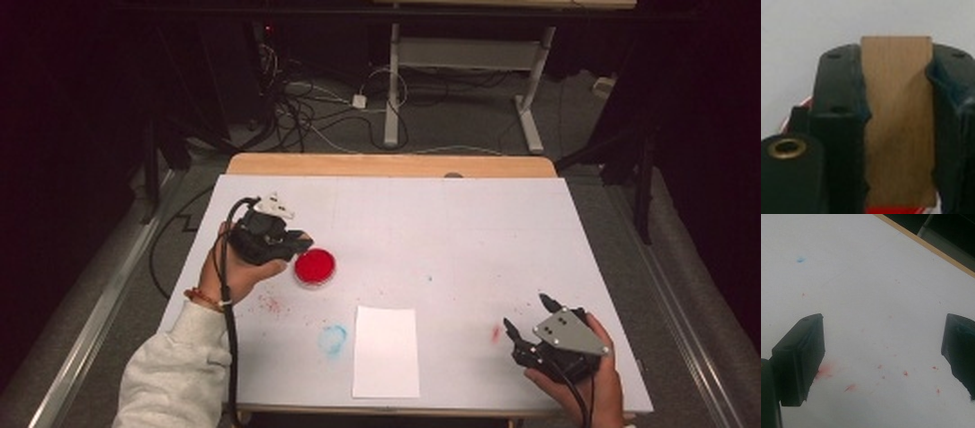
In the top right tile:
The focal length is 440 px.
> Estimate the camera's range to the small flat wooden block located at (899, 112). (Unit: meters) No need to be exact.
roughly 0.10 m
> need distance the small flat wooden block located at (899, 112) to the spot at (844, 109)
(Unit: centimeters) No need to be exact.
roughly 2 cm
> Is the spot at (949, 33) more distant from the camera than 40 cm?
no
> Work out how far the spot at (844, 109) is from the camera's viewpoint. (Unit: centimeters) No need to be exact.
roughly 8 cm
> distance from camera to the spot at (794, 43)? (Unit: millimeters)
roughly 241 mm
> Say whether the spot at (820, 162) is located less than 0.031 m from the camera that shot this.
no
